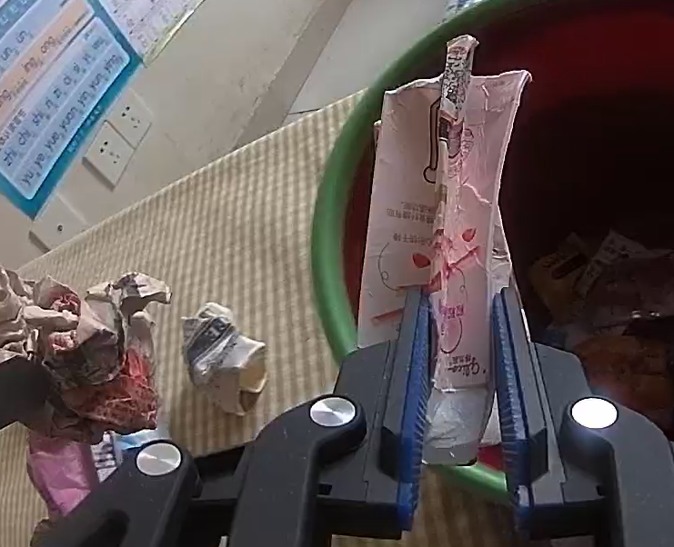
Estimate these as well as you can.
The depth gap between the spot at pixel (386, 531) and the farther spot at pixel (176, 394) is 32 cm.
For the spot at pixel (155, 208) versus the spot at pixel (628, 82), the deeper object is the spot at pixel (155, 208).
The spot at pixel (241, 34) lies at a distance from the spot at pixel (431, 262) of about 129 cm.
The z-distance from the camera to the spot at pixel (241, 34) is 126 cm.
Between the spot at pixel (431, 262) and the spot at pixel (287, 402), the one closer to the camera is the spot at pixel (431, 262).
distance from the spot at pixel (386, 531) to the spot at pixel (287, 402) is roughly 27 cm
